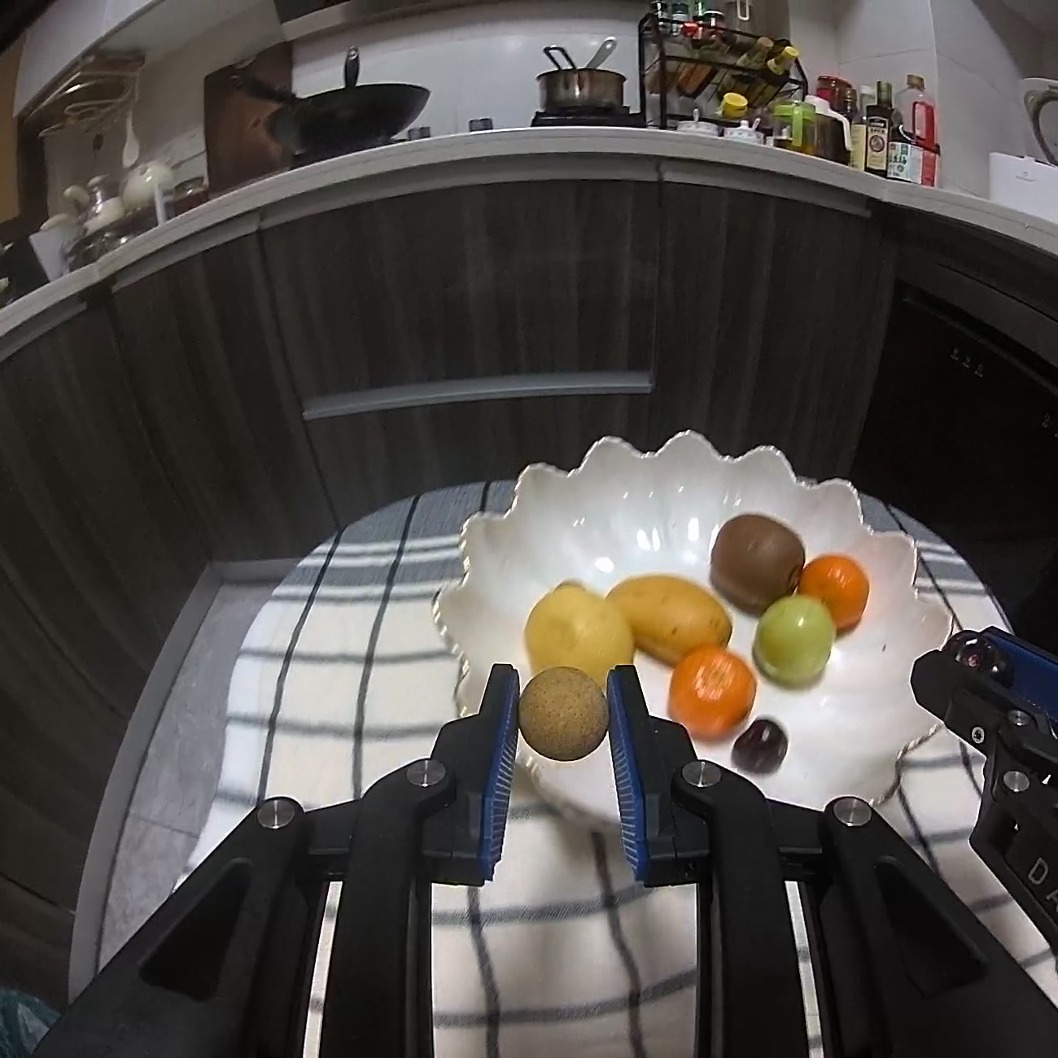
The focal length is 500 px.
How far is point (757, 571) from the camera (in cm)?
29.2
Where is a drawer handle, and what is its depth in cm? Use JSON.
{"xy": [479, 395], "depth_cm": 76.4}
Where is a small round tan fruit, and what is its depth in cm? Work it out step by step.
Location: (562, 714)
Opposite edges: (563, 666), (563, 761)
Apparent span = 761 - 666 = 95 px
Actual span ~ 2.3 cm
Distance = focal length * actual span / apparent span = 500 * 2.3 / 95 = 12.1 cm
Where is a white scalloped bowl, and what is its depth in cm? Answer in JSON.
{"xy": [650, 522], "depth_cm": 36.1}
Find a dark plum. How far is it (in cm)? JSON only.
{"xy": [760, 745], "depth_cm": 22.2}
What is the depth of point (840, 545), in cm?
30.8
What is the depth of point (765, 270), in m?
0.644
